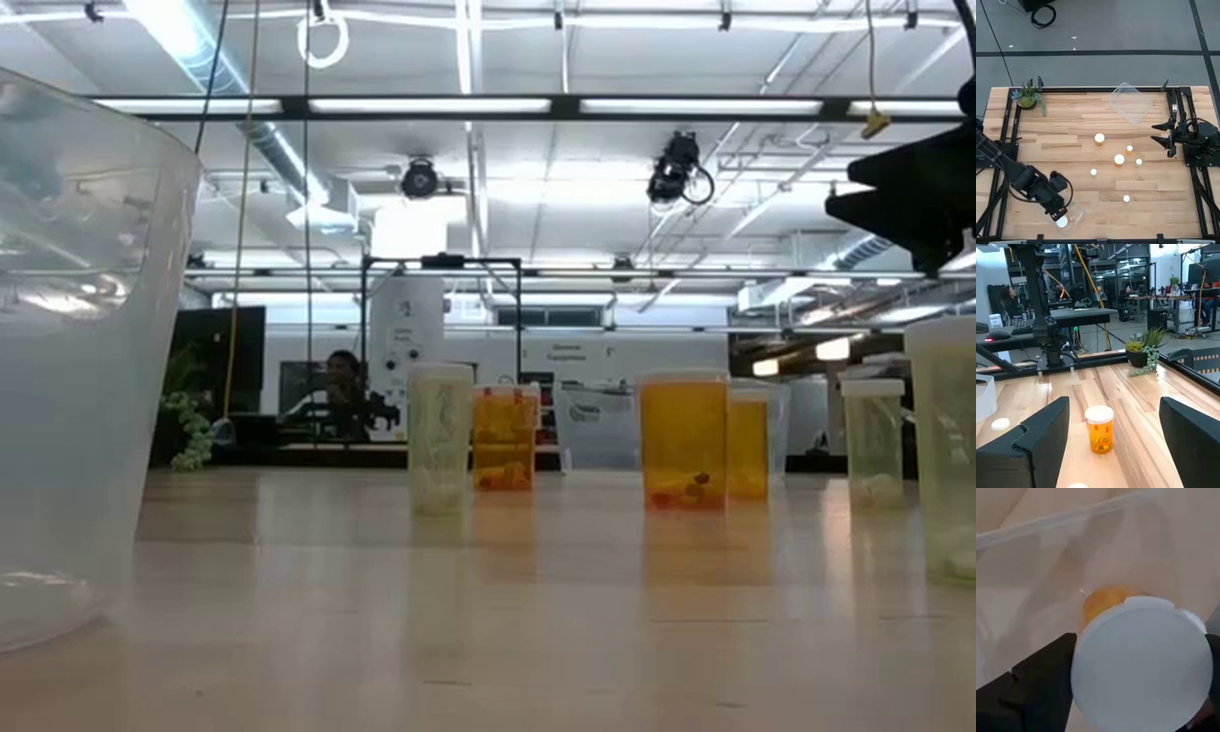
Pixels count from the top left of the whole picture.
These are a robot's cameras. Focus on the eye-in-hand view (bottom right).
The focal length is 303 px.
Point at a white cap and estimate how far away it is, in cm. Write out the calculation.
Location: (1141, 670)
Endpoints: (1073, 653), (1211, 681)
Span in the image = √((1211 - 1073)² + (681 - 653)²) = 141 px
True span ≈ 4.4 cm
Depth = focal length × true span / span in the image = 303 × 4.4 / 141 = 9.5 cm
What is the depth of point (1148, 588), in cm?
26.9
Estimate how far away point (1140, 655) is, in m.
0.097
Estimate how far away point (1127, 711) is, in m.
0.100
